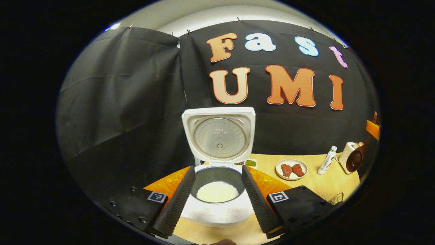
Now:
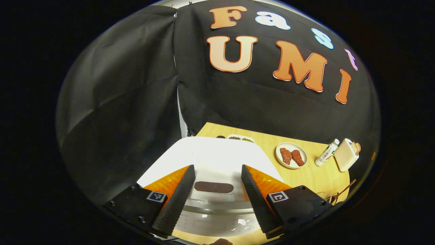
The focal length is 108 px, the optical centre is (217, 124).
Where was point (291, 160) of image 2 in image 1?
[291, 173]
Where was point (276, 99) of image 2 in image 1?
[273, 122]
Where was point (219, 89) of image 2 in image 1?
hidden
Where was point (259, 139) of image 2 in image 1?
[262, 160]
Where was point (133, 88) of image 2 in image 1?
[153, 120]
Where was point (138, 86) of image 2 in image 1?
[156, 118]
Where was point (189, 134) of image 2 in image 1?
[201, 163]
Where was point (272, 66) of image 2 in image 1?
[265, 93]
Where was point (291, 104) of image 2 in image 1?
[287, 124]
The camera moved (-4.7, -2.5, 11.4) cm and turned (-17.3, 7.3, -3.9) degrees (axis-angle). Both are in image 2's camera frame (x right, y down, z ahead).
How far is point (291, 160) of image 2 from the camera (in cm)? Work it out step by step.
Same point in image 1: (291, 173)
Lens distortion: too large to triangulate
Depth ~ 42.3 cm
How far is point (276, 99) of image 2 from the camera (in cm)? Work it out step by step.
Same point in image 1: (273, 122)
Lens distortion: too large to triangulate
Depth ~ 56.0 cm
